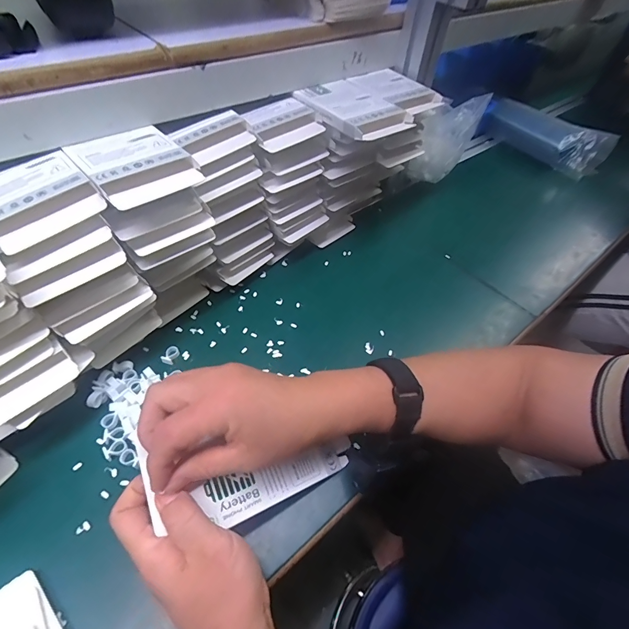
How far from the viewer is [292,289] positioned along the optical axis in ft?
1.464

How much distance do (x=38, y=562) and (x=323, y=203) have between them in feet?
1.444

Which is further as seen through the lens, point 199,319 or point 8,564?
point 199,319

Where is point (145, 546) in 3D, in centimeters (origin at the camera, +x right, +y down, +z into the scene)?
(-10.6, 14.5, 21.9)

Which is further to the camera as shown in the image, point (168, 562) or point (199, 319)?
point (199, 319)

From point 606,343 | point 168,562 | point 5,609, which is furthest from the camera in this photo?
point 606,343

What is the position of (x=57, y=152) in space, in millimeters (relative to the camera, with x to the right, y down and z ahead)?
(-209, -132, 284)

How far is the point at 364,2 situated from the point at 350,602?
1038mm

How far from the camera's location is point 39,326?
0.896 ft

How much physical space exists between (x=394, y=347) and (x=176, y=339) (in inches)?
9.75

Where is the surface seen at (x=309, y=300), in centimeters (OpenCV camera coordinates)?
(-0.6, -1.8, 43.7)

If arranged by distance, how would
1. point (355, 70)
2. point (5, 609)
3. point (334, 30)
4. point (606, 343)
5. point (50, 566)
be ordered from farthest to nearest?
point (606, 343) > point (355, 70) > point (334, 30) > point (50, 566) > point (5, 609)

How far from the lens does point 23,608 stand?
236mm

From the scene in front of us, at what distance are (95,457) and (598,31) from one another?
226.3cm

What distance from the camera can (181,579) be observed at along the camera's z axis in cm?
20.7

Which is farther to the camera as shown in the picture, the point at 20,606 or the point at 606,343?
the point at 606,343

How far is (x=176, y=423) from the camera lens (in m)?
0.213

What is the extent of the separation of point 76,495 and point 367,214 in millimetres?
491

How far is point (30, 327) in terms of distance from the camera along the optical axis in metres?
0.270

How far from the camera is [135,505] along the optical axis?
23.6 cm

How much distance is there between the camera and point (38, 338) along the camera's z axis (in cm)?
26.7

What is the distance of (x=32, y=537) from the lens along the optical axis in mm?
271

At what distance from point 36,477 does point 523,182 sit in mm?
923
